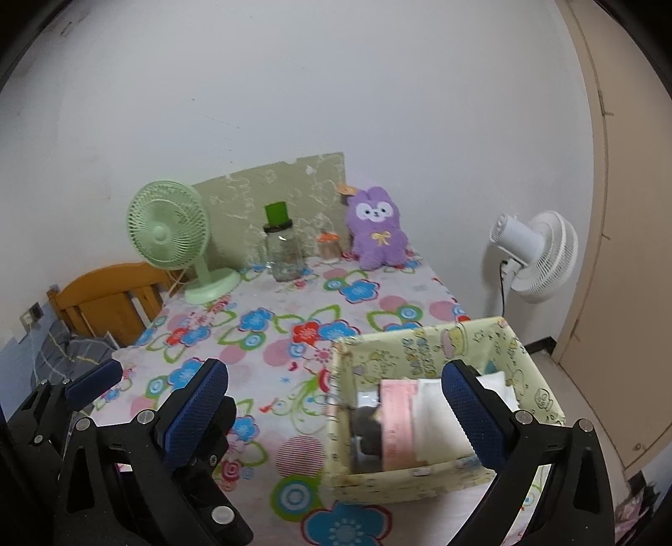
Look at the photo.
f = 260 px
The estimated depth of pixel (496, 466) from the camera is 5 cm.
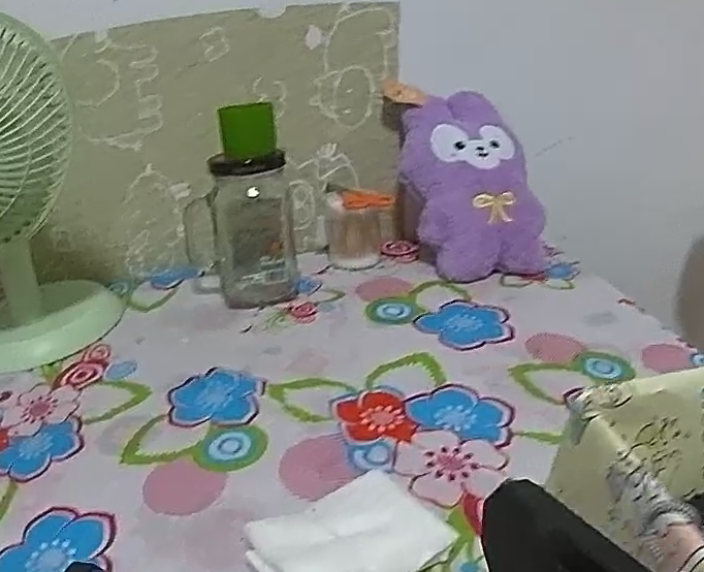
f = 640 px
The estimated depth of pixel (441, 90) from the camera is 71 cm.
